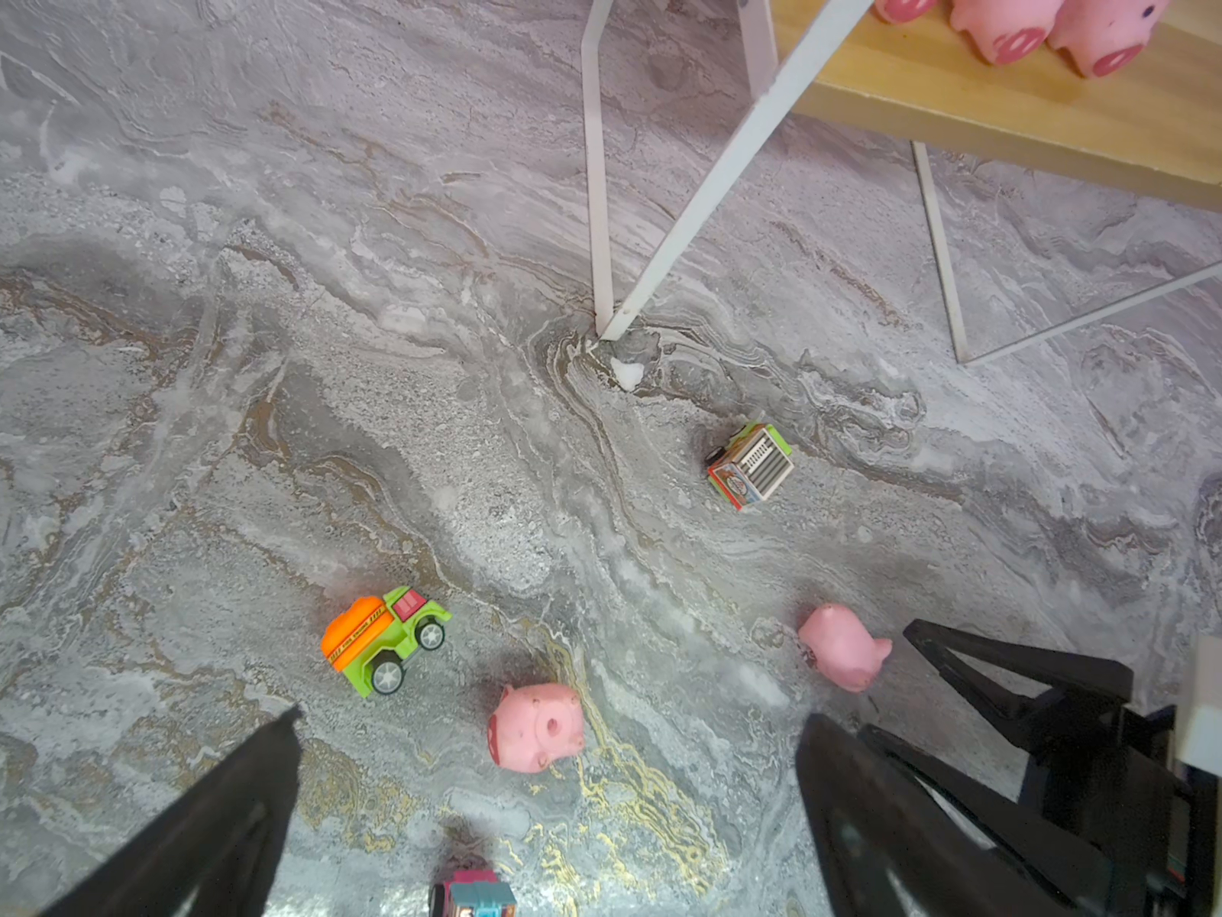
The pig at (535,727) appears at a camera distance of twenty-two centimetres.
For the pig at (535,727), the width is four centimetres.
